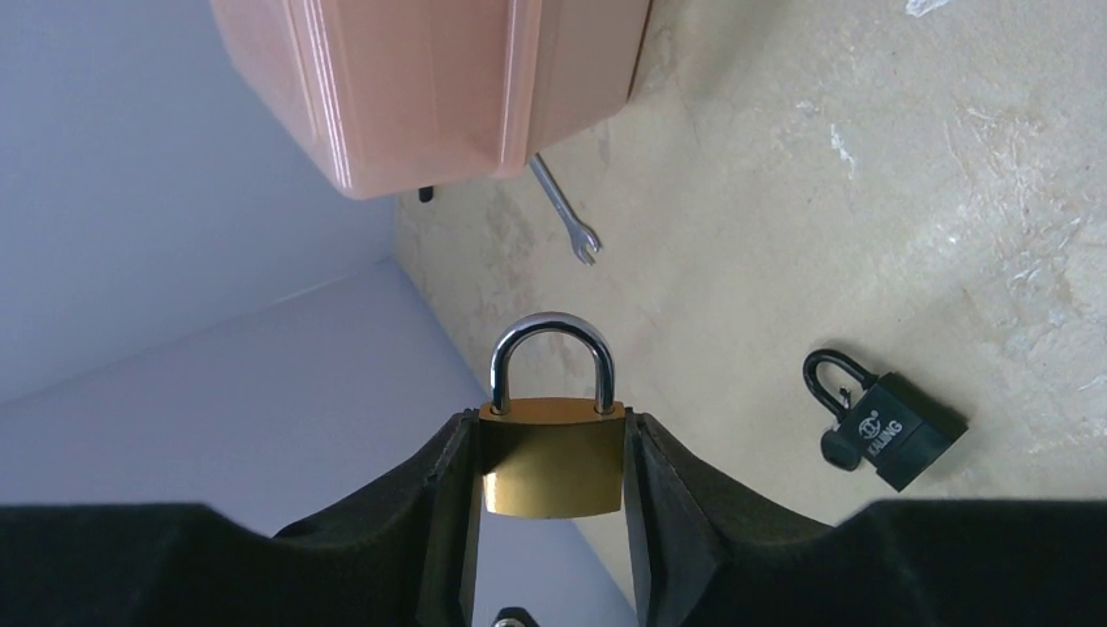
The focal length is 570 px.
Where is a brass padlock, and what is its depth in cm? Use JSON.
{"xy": [551, 438], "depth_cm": 13.9}
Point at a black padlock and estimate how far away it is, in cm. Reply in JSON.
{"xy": [897, 430], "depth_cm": 30.9}
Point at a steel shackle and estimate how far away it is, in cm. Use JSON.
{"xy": [551, 320], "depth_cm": 13.6}
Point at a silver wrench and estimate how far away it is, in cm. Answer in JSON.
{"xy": [582, 235], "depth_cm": 50.4}
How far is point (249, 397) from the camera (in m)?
0.833
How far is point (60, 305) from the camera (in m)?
0.674
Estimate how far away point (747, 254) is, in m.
0.374
